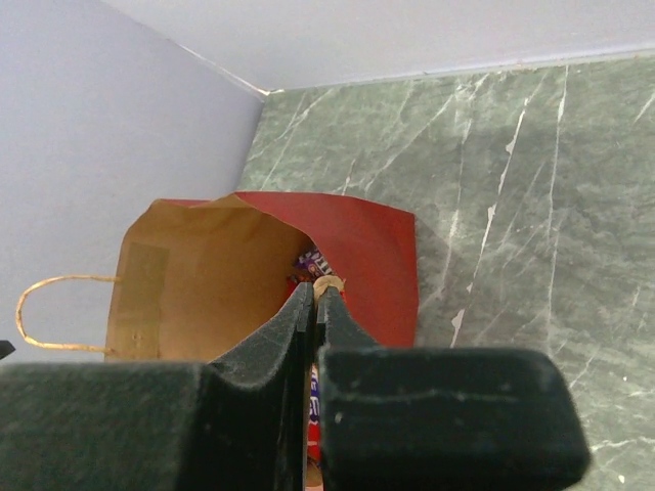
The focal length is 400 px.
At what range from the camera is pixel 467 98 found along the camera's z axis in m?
0.476

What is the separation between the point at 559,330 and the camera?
0.358 meters

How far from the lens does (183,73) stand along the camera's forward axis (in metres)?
0.696

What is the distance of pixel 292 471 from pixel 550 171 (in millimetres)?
405

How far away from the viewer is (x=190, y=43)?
0.665 meters

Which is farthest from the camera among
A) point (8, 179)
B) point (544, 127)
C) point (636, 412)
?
point (8, 179)

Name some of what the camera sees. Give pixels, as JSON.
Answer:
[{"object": "twine handle", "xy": [325, 280]}]

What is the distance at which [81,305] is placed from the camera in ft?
2.149

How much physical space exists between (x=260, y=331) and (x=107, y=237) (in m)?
0.671

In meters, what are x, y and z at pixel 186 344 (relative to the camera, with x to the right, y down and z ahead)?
(-0.146, 0.100, 0.394)

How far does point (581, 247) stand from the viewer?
361mm

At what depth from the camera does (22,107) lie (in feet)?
1.828

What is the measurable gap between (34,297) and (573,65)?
2.543ft

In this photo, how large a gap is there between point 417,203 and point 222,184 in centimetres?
44.0

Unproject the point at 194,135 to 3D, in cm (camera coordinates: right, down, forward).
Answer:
(-25.6, -19.5, 73.1)

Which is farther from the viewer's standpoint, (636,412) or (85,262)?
(85,262)

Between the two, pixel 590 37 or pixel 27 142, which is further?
pixel 27 142

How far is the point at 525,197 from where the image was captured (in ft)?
1.327
